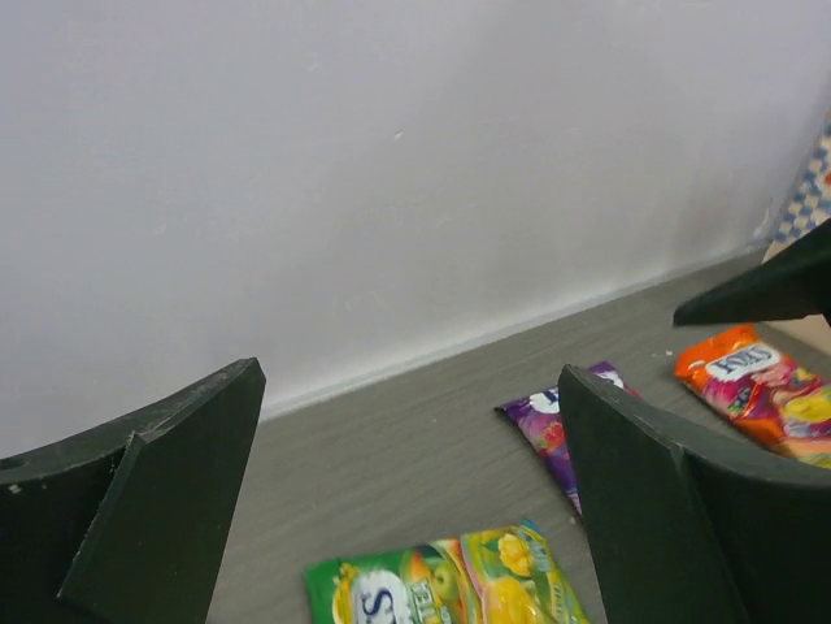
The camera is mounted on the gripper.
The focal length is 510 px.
Q1. After mirroring the image left-to-right, which would appear higher, the purple packet seen at (535, 412) or the green packet seen at (495, 577)?
A1. the purple packet

Q2. Rotating the picture 90 degrees counterclockwise, which would sit farther left, the green packet seen at (495, 577) or the purple packet seen at (535, 412)?
A2. the purple packet

